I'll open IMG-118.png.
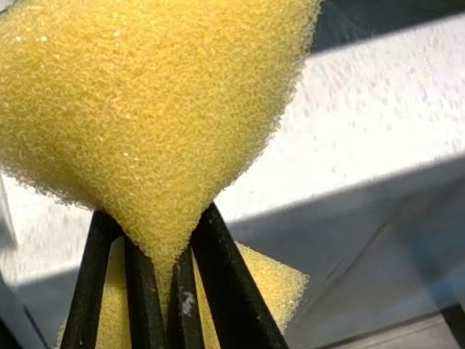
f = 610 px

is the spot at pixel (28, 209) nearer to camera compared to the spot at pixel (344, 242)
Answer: yes
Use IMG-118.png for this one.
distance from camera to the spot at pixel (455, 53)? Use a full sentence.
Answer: From where the picture was taken, the spot at pixel (455, 53) is about 0.445 metres away.
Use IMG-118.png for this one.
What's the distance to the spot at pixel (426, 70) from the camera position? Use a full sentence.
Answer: The picture puts the spot at pixel (426, 70) at a depth of 0.436 metres.
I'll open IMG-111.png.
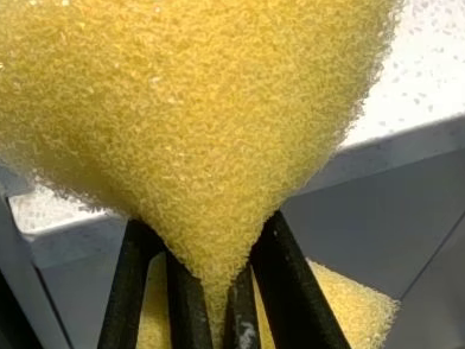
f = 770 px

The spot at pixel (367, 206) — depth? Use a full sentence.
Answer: The range from the camera to the spot at pixel (367, 206) is 0.492 metres.
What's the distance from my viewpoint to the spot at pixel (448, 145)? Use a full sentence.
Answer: The distance from the camera to the spot at pixel (448, 145) is 0.422 metres.
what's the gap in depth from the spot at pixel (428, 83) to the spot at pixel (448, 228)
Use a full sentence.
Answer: Seen from the camera, the spot at pixel (448, 228) lies further off than the spot at pixel (428, 83) by about 0.180 metres.
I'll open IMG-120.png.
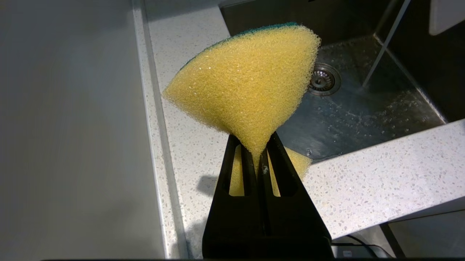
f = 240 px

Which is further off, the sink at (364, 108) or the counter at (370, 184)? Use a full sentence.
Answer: Comparing how far the sink at (364, 108) and the counter at (370, 184) are from the camera, the farther is the sink.
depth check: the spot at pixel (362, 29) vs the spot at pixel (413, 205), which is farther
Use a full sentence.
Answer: In this photo, of the spot at pixel (362, 29) and the spot at pixel (413, 205), the more distant one is the spot at pixel (362, 29).
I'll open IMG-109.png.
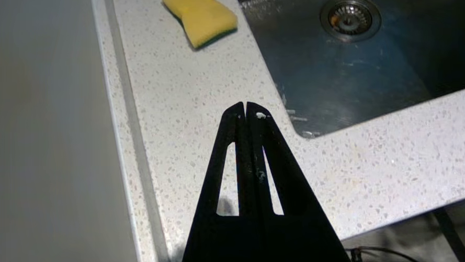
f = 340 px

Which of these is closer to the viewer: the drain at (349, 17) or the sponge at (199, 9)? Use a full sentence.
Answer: Between the drain at (349, 17) and the sponge at (199, 9), the lens is nearest to the sponge.
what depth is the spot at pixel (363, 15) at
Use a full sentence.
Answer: The depth of the spot at pixel (363, 15) is 0.678 metres.
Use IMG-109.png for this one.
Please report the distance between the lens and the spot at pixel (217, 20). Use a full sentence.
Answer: The picture puts the spot at pixel (217, 20) at a depth of 0.382 metres.
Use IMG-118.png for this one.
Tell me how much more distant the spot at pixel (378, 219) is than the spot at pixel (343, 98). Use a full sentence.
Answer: The spot at pixel (378, 219) is more remote from the camera than the spot at pixel (343, 98) by 0.067 metres.
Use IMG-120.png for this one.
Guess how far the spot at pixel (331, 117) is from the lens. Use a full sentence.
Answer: Measured from the camera, the spot at pixel (331, 117) is 0.622 metres away.
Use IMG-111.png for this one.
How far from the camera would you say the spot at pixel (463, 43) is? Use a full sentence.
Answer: The depth at the spot at pixel (463, 43) is 0.420 metres.
